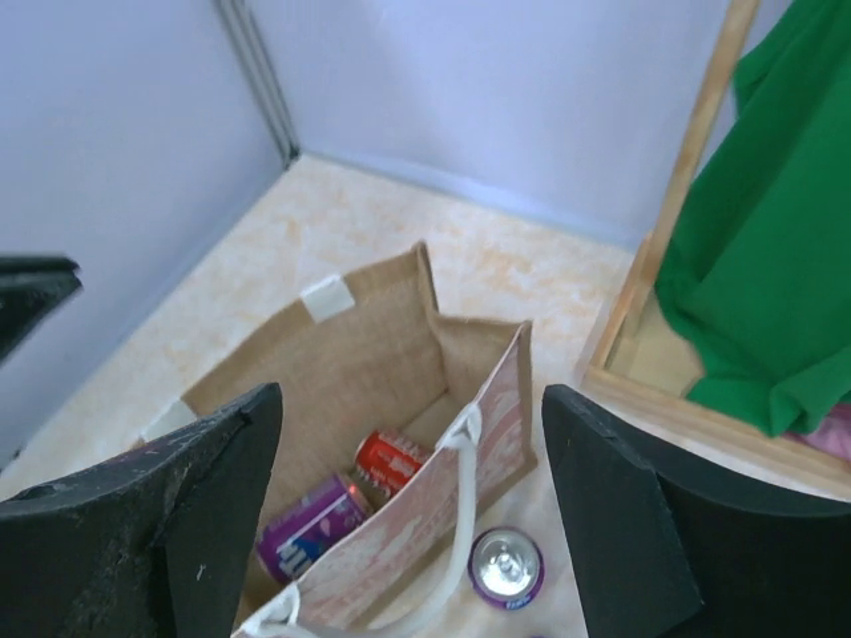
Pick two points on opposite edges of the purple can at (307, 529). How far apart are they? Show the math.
Actual size ≈ 11.5 cm
Edge pixels: (263, 567), (359, 486)
Size in pixels = √((359 - 263)² + (567 - 486)²) = 126 px
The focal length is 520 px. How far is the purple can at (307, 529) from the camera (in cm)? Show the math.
Depth = focal length × actual size / size in pixels = 520 × 11.5 / 126 = 47.5 cm
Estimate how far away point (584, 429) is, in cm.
11.6
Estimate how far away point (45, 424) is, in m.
0.72
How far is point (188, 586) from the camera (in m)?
0.09
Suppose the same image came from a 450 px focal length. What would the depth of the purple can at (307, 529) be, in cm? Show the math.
Depth = focal length × actual size / size in pixels = 450 × 11.5 / 126 = 41.1 cm
